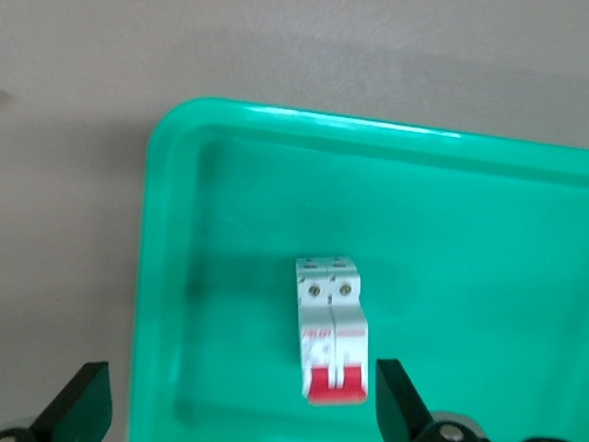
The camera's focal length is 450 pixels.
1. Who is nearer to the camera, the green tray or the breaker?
the breaker
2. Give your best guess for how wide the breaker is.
36 mm
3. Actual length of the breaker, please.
86 mm
